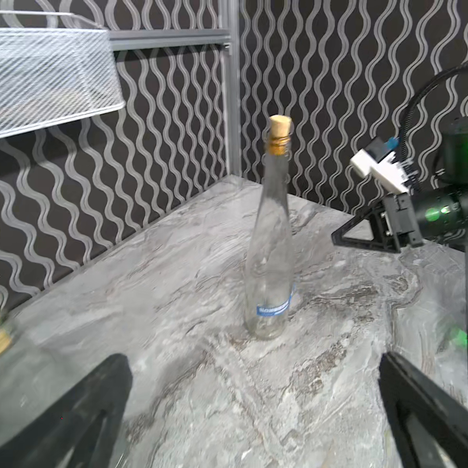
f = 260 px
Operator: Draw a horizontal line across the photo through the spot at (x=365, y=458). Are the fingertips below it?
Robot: no
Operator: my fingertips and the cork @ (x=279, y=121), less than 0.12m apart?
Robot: no
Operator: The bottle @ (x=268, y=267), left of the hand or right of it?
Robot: right
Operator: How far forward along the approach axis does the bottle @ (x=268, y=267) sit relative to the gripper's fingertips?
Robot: around 0.239m
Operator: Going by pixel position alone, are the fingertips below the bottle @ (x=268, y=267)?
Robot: yes
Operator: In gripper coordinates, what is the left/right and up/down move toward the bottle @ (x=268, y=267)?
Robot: right by 0.017m / down by 0.133m
